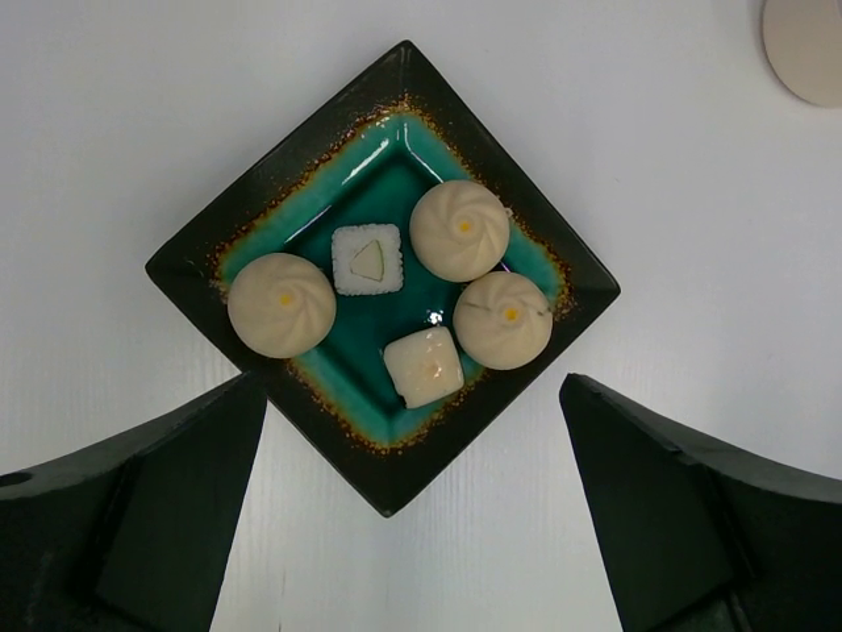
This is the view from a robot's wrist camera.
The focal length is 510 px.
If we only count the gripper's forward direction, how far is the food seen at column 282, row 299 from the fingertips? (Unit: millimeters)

102

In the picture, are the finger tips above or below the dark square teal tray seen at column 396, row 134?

below

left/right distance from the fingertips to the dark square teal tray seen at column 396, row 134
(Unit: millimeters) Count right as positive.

-16

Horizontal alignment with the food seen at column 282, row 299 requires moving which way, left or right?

left

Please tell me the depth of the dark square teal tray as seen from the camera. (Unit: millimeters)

313

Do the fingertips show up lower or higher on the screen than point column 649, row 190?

lower

